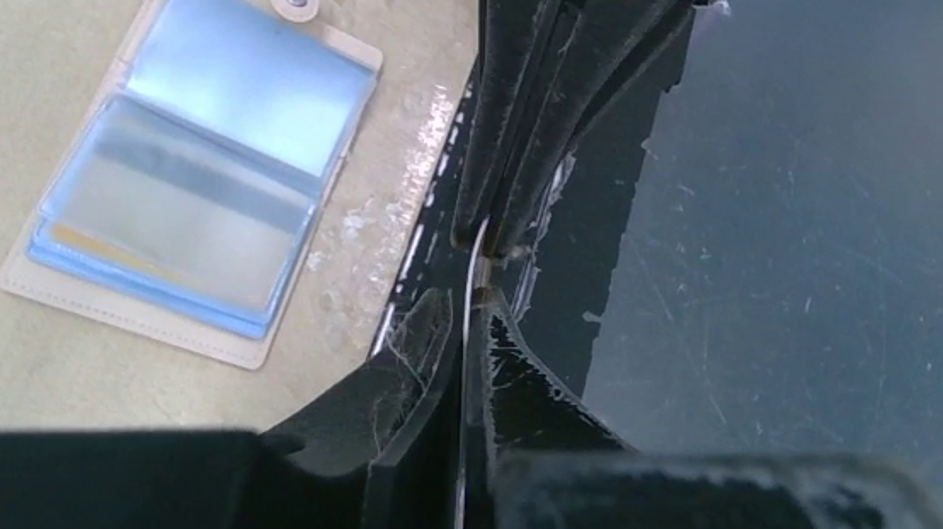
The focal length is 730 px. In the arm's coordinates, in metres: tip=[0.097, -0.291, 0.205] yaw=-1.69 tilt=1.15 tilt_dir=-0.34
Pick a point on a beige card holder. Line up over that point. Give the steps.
Beige card holder: pixel (29, 279)
Going straight down, the gripper lands at: (284, 343)
Offset right in the picture ≈ -0.098 m
Offset up in the picture ≈ 0.020 m
Picture right, in the arm's axes = (cos(yaw), sin(yaw)) = (cos(-1.69), sin(-1.69)) = (-0.119, -0.993)
Picture up, in the arm's axes = (-sin(yaw), cos(yaw)) = (0.993, -0.119)
Move = offset right · picture right + offset up · picture up = -0.098 · (-0.119, -0.993) + 0.020 · (0.993, -0.119) = (0.032, 0.095) m
Target = tip + move = (0.097, -0.291) + (0.032, 0.095) = (0.129, -0.196) m
Length of the move = √(0.032² + 0.095²) = 0.100 m
Lined up before the move (within 0.02 m)? 0.100 ≥ 0.02, so no
